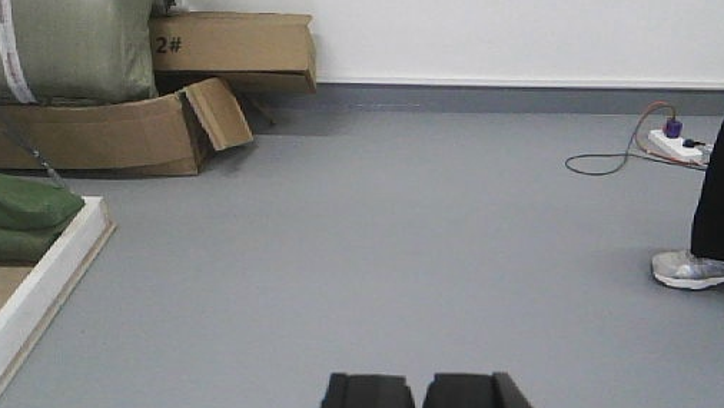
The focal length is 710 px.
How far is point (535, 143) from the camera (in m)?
2.436
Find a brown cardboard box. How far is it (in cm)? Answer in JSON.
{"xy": [262, 52], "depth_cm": 224.8}
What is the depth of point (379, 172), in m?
2.222
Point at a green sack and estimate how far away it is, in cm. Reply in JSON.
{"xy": [13, 216], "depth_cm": 165.2}
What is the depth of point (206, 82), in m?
2.189
